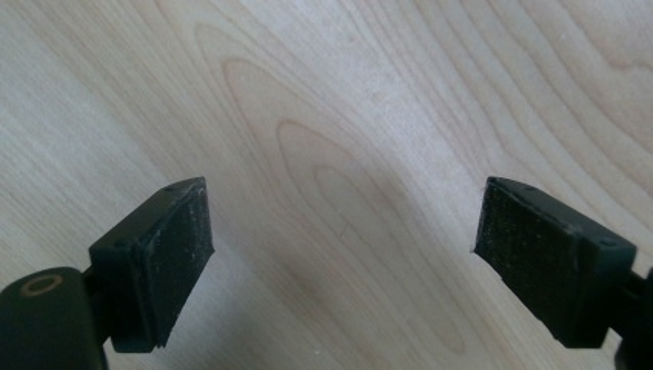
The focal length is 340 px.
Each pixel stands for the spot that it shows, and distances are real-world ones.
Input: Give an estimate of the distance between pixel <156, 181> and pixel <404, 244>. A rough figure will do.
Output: roughly 101 mm
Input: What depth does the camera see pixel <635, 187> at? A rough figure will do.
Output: Estimated at 140 mm.
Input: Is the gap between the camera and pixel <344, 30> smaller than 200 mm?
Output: Yes
